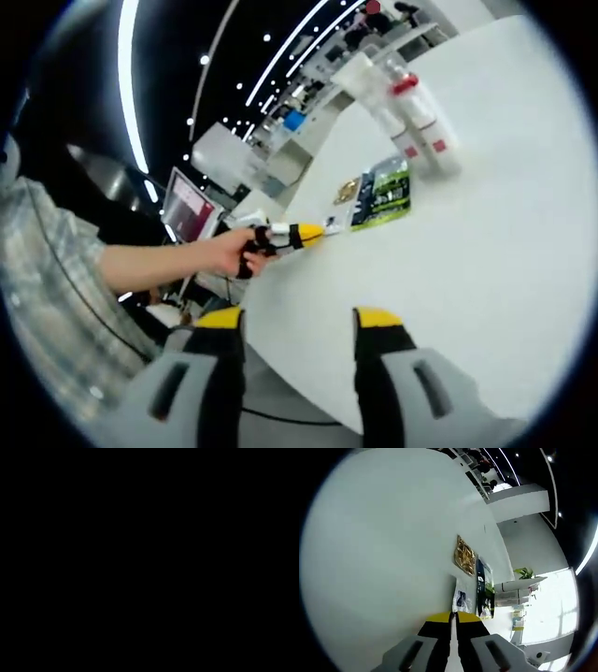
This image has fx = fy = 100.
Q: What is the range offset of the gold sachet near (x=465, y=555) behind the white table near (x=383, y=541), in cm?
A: ~11.0 centimetres
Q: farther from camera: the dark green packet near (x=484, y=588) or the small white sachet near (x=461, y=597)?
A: the dark green packet
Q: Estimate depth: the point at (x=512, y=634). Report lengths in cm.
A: ~82.6 centimetres
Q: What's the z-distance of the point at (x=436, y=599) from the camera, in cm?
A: ~11.3 centimetres
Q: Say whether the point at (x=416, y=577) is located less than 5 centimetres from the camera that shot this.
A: no
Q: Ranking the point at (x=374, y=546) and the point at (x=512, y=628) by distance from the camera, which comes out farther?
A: the point at (x=512, y=628)
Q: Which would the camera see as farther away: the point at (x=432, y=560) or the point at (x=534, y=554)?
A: the point at (x=534, y=554)
